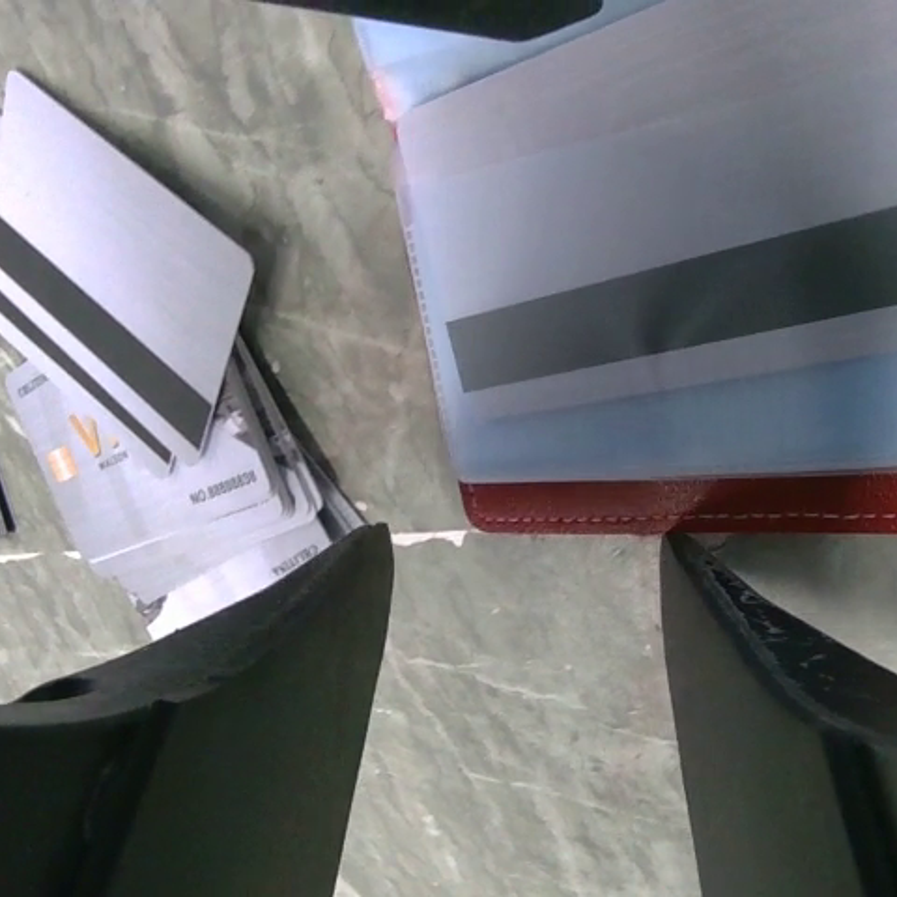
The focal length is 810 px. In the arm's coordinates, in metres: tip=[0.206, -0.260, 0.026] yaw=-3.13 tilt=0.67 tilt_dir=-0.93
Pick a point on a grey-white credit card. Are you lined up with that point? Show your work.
Grey-white credit card: pixel (122, 275)
Where the gripper would land, going straight down: (550, 525)
Error right in the picture: about -0.103 m
Error up in the picture: about 0.042 m
Picture right, in the arm's axes = (cos(yaw), sin(yaw)) = (cos(-3.13), sin(-3.13)) = (-1.000, -0.012)
Picture up, in the arm's axes = (-sin(yaw), cos(yaw)) = (0.012, -1.000)
Move = error right * picture right + error up * picture up = -0.103 * (-1.000, -0.012) + 0.042 * (0.012, -1.000) = (0.104, -0.041) m
Goal = tip + move = (0.206, -0.260) + (0.104, -0.041) = (0.310, -0.301) m
Distance to move = sqrt(0.104^2 + (-0.041)^2) = 0.112 m
Lined up (within 0.02 m)? 0.112 >= 0.02, so no
